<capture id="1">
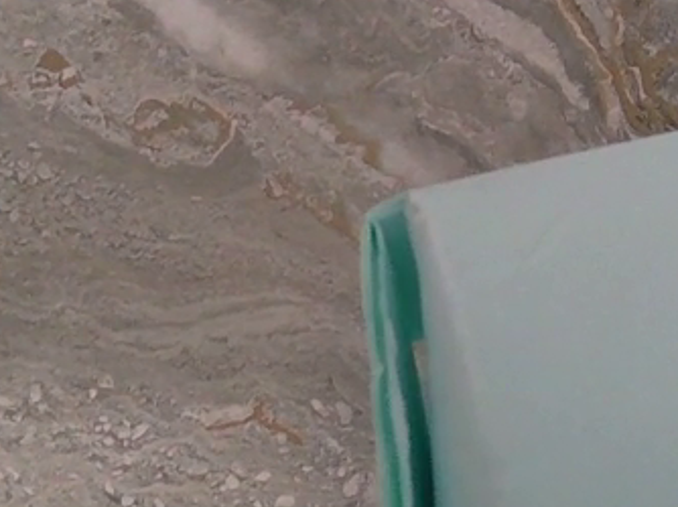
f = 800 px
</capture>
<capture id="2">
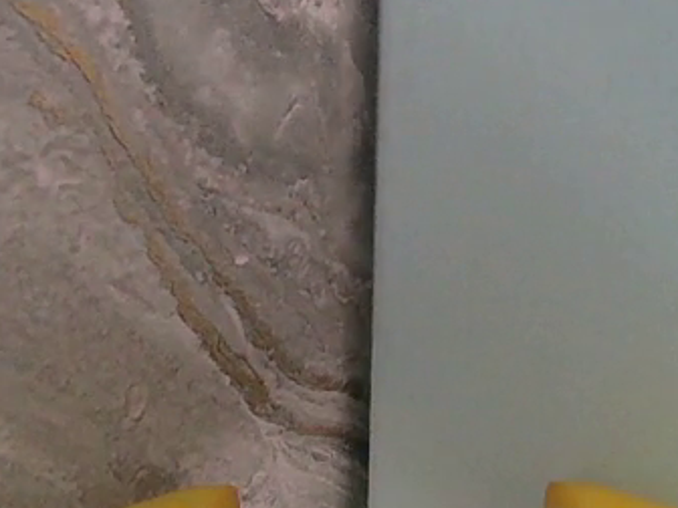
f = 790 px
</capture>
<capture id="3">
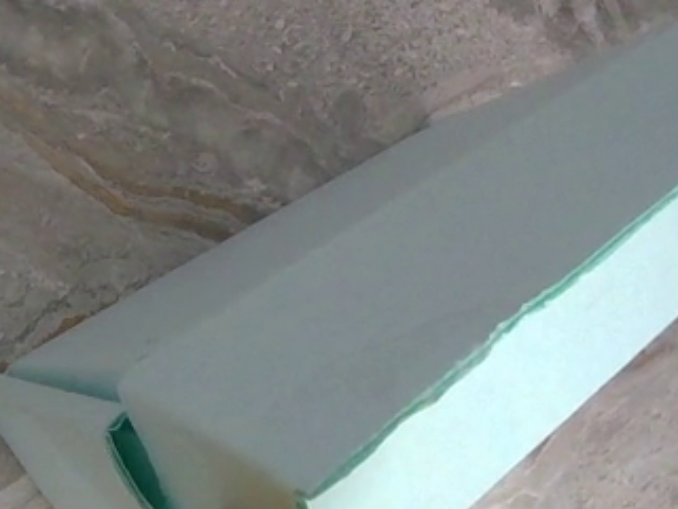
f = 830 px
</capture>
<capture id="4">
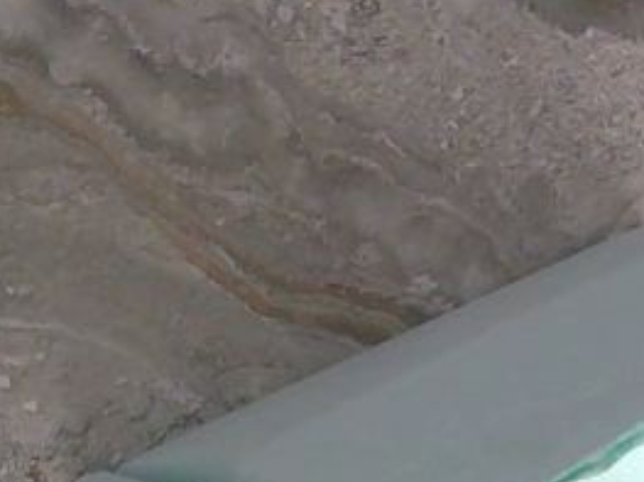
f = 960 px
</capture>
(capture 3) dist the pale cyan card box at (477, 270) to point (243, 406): 38 millimetres
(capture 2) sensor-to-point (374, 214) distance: 120 millimetres
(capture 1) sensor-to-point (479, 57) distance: 211 millimetres
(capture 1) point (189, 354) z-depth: 182 millimetres
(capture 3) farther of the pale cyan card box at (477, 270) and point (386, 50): point (386, 50)
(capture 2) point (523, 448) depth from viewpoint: 90 millimetres
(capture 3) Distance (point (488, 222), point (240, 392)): 48 millimetres
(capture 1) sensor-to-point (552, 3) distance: 220 millimetres
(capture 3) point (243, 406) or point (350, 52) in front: point (243, 406)
